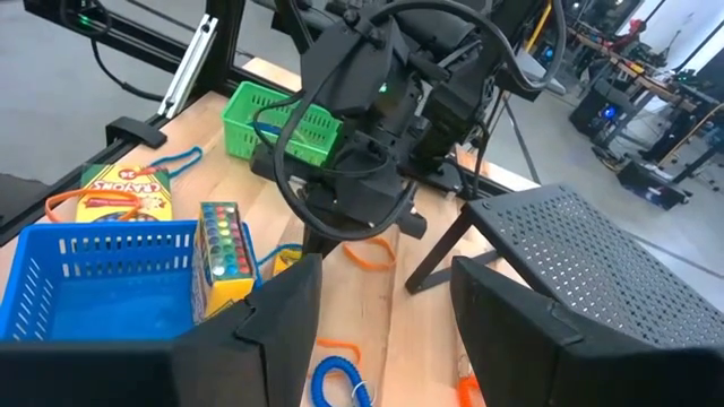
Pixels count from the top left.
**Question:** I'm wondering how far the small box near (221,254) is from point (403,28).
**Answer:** Roughly 23.0 cm in a straight line.

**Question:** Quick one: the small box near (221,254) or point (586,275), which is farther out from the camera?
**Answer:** My answer is point (586,275).

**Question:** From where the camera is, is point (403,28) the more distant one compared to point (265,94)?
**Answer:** No.

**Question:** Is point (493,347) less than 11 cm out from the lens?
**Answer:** Yes.

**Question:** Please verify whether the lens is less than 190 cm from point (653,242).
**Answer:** No.

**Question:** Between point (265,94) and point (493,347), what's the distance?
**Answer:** Looks like 50.8 cm.

